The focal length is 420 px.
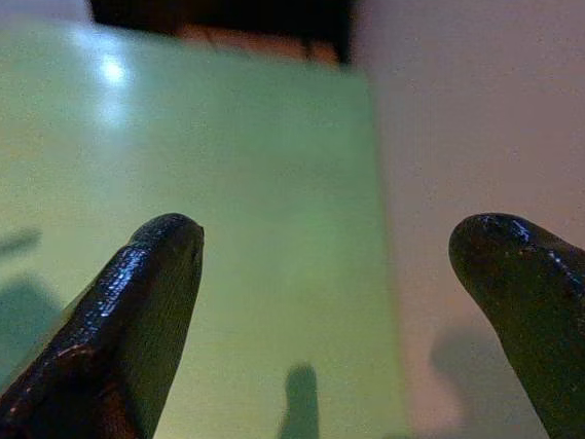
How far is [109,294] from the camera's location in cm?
6.7

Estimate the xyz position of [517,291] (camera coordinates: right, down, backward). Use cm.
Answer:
(4.4, 1.4, -8.0)

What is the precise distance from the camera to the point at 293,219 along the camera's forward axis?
0.988 feet

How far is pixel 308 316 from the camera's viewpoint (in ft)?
0.806

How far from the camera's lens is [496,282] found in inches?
3.43

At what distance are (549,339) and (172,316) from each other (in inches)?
2.71

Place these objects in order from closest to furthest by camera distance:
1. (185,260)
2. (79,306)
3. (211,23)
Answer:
(79,306) < (185,260) < (211,23)

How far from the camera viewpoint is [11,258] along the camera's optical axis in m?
0.257

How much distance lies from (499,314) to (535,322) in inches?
0.49

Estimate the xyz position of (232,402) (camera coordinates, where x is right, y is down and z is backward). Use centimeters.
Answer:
(-2.9, 9.0, -20.8)

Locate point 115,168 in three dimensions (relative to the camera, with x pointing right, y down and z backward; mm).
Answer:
(-136, -39, -324)

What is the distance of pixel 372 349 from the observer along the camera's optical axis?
0.233 meters

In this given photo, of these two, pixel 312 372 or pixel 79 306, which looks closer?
pixel 79 306

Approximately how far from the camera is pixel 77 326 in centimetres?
6.2

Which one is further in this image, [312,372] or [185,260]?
[312,372]

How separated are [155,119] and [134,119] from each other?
0.061ft

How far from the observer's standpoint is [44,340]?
0.201 ft

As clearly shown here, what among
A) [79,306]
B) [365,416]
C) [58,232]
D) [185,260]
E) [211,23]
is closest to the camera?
[79,306]

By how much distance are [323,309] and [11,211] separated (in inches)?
8.54

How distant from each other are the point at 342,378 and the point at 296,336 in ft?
0.111

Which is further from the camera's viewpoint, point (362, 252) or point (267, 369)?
point (362, 252)

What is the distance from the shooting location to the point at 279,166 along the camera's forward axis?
343mm

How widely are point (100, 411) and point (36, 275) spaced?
0.226 m
